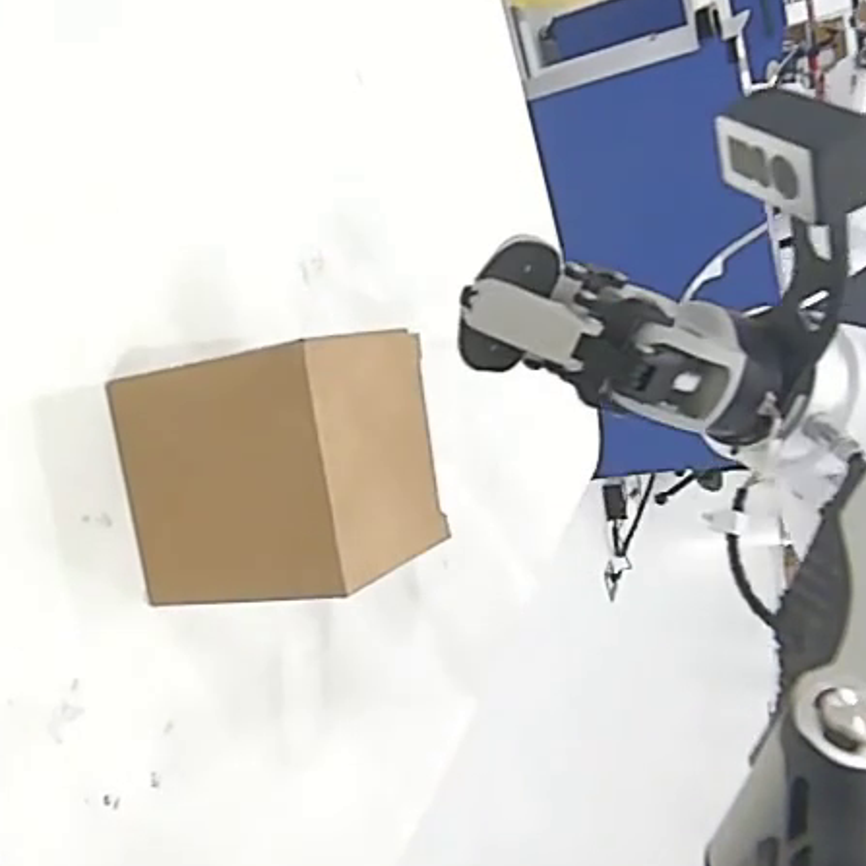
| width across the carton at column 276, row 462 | 4.3 inches. |
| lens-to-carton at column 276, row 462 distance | 11.6 inches. |
